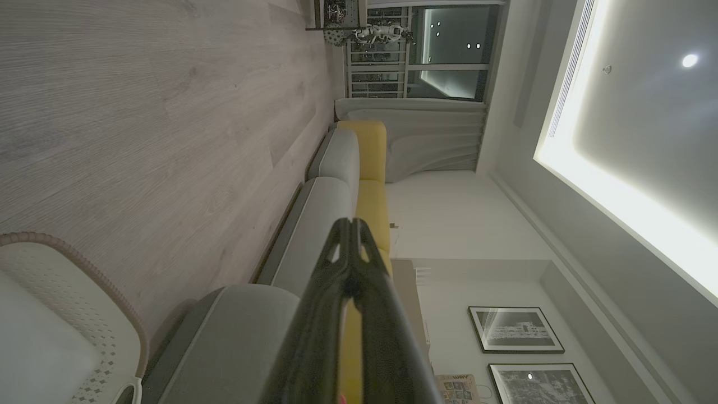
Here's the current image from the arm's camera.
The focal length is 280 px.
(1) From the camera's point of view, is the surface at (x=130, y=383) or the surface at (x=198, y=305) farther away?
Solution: surface at (x=198, y=305)
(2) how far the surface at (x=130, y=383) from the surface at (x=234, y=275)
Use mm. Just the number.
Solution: 629
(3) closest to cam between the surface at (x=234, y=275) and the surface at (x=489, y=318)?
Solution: surface at (x=234, y=275)
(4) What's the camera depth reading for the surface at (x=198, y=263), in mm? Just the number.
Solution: 790
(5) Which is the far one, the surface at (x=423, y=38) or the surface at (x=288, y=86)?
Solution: surface at (x=423, y=38)
